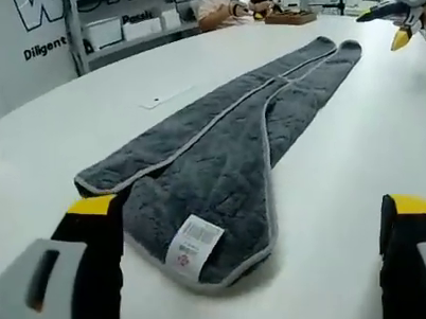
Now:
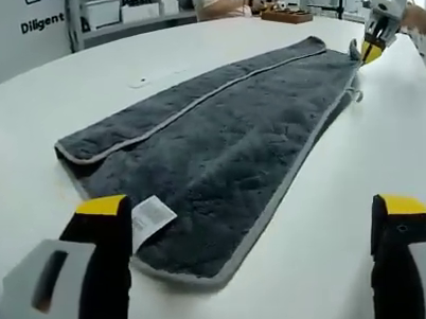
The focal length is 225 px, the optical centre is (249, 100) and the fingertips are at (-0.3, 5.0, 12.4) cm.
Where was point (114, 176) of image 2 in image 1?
[147, 206]
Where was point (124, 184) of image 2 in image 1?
[160, 214]
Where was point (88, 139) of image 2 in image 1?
[109, 168]
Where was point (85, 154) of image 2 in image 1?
[107, 183]
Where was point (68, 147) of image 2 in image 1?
[88, 179]
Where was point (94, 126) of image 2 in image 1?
[114, 155]
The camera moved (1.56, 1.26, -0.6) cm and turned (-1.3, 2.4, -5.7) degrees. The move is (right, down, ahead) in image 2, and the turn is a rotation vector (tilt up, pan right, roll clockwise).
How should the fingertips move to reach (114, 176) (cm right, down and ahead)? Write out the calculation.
Match in image 1: (147, 206)
Lens distortion: too large to triangulate
Depth by eye ≈ 18.8 cm
Right of the camera ≈ -13.6 cm
Down from the camera ≈ 7.7 cm
Offset = (right, down, depth) - fingertips = (-13.6, 7.7, 18.8) - (-0.3, 5.0, 12.4) = (-13.3, 2.7, 6.4) cm
Between the fingers? no
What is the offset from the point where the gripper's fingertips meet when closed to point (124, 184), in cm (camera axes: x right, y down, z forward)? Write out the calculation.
Match in image 1: (160, 214)
Lens distortion: too large to triangulate
Depth by eye ≈ 18.0 cm
Right of the camera ≈ -12.0 cm
Down from the camera ≈ 8.1 cm
Offset = (right, down, depth) - fingertips = (-12.0, 8.1, 18.0) - (-0.3, 5.0, 12.4) = (-11.7, 3.1, 5.6) cm
Between the fingers? no
